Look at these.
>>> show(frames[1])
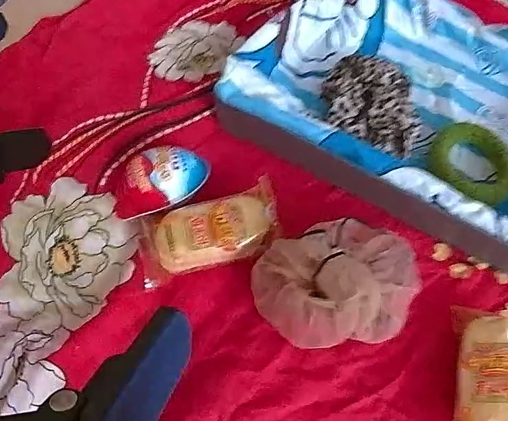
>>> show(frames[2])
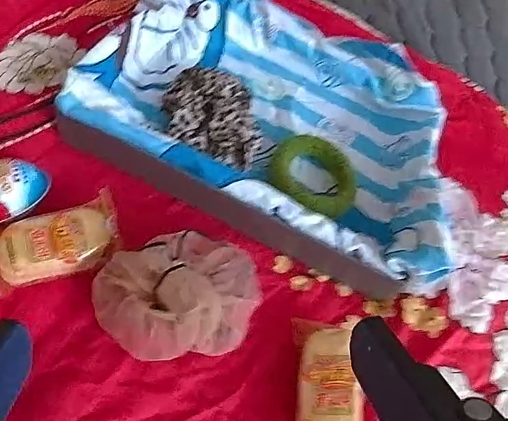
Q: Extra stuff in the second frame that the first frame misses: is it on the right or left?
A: right
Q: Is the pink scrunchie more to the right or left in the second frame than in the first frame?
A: left
